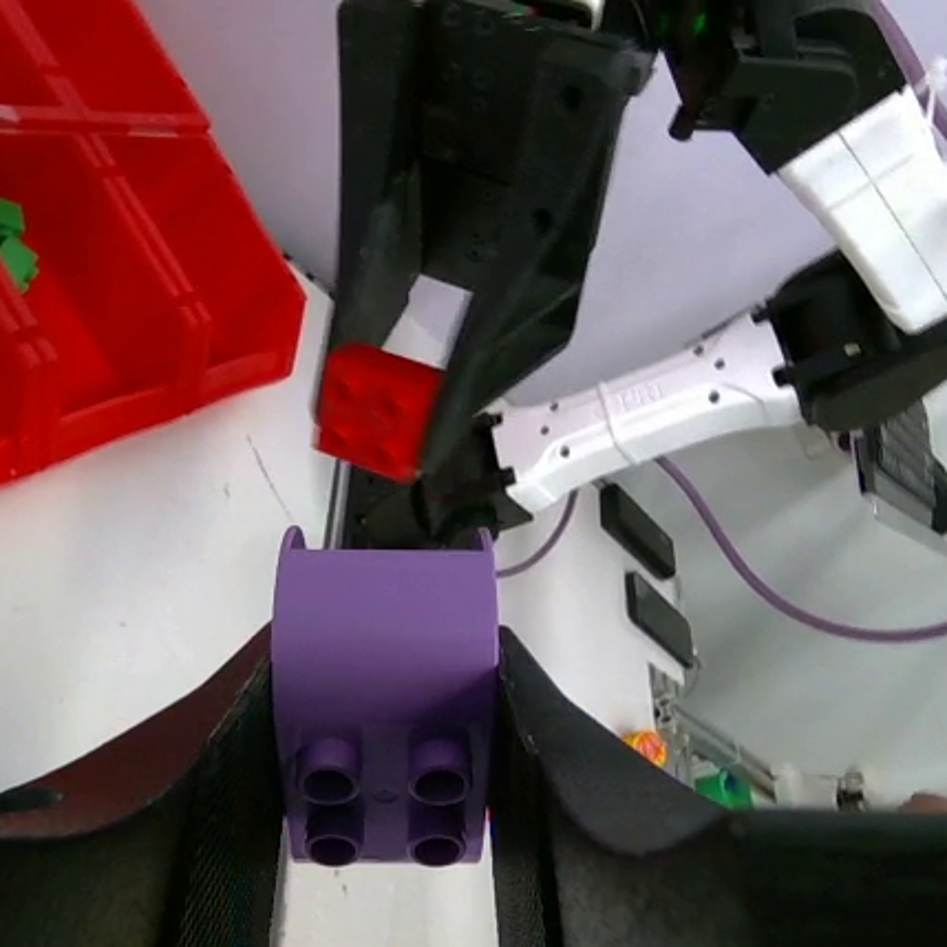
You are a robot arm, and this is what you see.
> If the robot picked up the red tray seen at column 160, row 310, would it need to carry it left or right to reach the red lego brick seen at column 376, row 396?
right
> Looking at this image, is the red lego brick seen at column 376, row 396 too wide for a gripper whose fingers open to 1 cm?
Yep.
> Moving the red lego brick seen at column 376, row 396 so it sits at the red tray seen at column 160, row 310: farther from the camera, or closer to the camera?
farther
